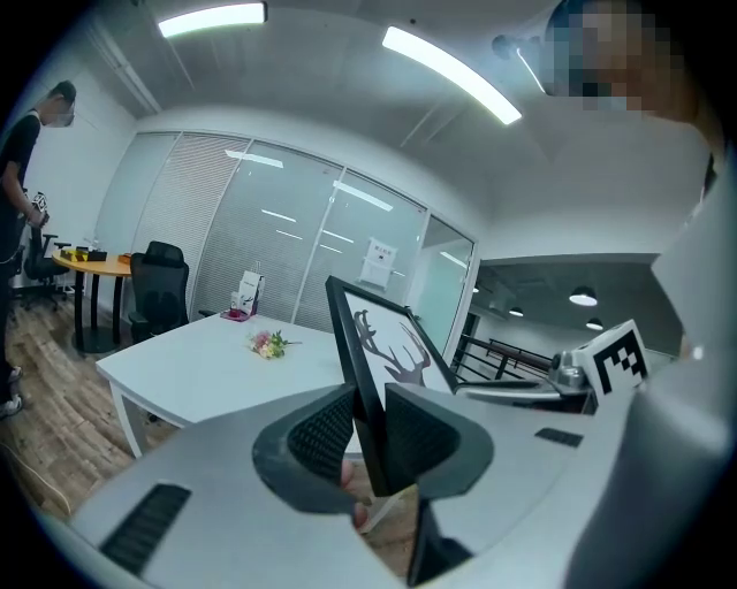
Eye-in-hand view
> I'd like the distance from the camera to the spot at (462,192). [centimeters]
~206 centimetres.
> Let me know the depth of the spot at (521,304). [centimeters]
~450 centimetres.
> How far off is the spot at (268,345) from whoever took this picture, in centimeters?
~63 centimetres.
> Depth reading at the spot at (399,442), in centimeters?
~8 centimetres.
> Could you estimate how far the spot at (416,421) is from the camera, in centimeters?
~7 centimetres.
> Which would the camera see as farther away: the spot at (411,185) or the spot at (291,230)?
The spot at (411,185).
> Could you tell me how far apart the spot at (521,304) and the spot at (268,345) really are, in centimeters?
~660 centimetres.
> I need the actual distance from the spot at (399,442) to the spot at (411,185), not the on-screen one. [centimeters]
~232 centimetres.
